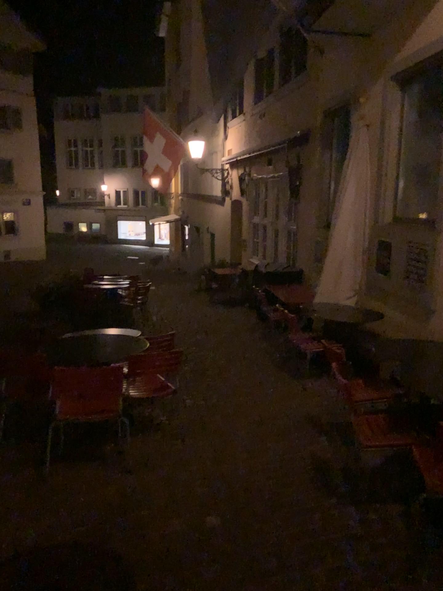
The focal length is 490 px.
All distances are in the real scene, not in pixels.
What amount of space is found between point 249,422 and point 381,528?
5.53 feet

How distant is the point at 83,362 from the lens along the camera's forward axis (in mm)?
3471

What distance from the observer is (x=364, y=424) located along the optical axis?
2943 mm

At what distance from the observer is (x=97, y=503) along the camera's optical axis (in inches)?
114

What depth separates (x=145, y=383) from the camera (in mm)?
3645

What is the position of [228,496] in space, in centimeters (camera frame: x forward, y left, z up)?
(300, -5, -127)

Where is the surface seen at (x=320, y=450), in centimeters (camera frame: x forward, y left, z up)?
(359, -73, -118)

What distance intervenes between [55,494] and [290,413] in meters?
2.13

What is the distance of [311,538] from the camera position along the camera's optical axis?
2.56m

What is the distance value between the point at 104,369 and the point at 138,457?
755 mm

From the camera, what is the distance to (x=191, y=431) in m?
4.01

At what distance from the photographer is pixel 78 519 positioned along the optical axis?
8.96 feet

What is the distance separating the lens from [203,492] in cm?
306

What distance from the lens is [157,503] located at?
2.91 meters

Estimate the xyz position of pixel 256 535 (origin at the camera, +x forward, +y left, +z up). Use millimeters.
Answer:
(2605, -189, -1308)
